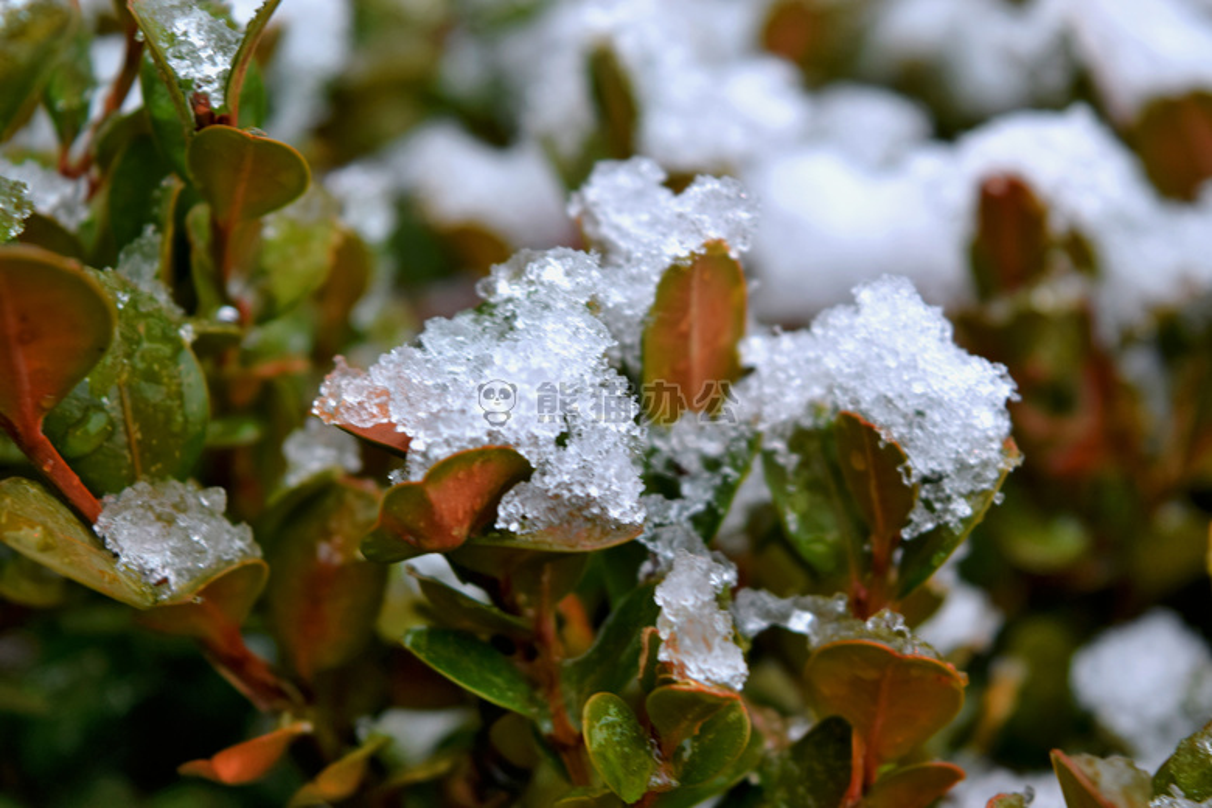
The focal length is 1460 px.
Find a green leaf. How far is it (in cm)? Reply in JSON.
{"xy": [135, 400], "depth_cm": 11.5}
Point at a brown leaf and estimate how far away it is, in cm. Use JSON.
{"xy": [693, 334], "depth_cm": 12.1}
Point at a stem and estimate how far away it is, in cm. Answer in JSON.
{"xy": [553, 687], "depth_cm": 11.7}
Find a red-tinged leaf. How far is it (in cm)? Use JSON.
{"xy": [325, 580], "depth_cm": 12.7}
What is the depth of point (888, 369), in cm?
12.0
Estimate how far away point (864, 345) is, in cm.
12.3
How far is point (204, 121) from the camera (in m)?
0.11
